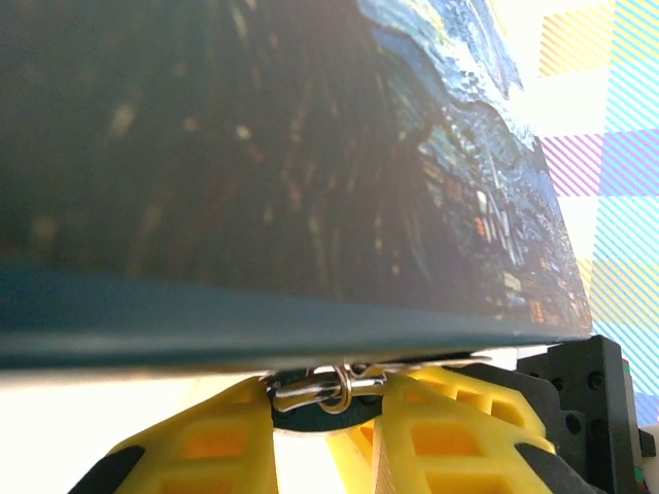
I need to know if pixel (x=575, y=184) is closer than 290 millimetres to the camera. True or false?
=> False
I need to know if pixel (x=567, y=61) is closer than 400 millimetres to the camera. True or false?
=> False
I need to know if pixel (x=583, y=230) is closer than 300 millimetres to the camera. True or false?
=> False
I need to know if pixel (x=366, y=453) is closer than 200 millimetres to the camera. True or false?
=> True
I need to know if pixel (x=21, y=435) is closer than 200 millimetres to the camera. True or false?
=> True
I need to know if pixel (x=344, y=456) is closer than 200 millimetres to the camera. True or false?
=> True
